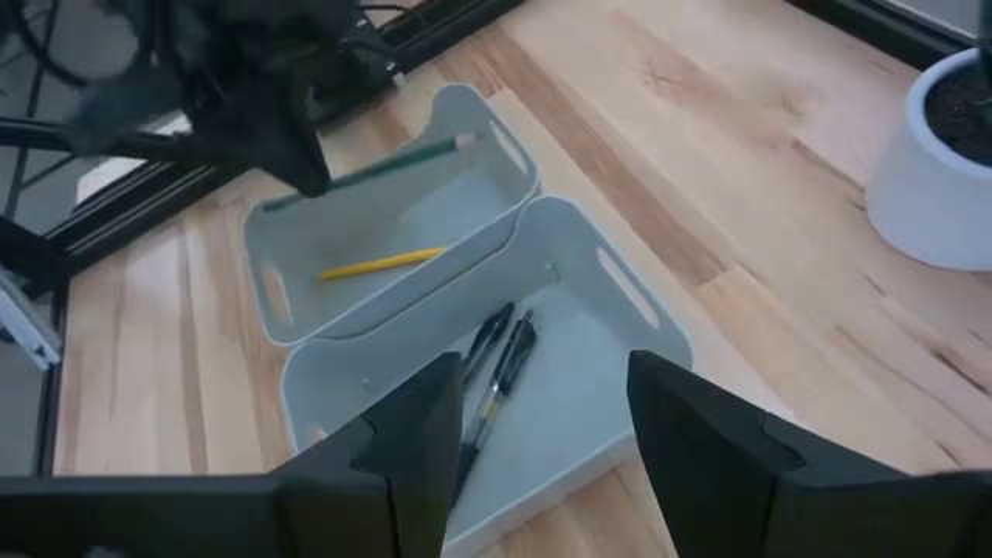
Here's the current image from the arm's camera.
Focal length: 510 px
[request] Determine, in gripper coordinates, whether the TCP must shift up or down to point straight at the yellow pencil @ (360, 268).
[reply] In gripper coordinates, the vertical direction toward the yellow pencil @ (360, 268) is down.
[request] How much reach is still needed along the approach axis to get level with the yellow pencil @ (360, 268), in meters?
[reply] 0.290 m forward.
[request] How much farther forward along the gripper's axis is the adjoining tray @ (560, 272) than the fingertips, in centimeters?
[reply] I'd say 22.9 cm.
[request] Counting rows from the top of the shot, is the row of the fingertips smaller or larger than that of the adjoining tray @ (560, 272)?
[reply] The row number is larger for the fingertips.
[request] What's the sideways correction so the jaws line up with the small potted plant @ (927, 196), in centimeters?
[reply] For the small potted plant @ (927, 196): 21.2 cm to the right.
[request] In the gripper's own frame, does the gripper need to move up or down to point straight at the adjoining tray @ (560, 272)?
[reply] In the tool frame, the vertical direction toward the adjoining tray @ (560, 272) is down.
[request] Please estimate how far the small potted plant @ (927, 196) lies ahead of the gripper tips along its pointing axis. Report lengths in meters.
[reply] About 0.162 m.
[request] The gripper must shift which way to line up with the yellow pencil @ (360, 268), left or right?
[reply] The yellow pencil @ (360, 268)? left.
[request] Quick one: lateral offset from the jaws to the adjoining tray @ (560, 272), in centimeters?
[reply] 3.2 cm to the right, approximately.
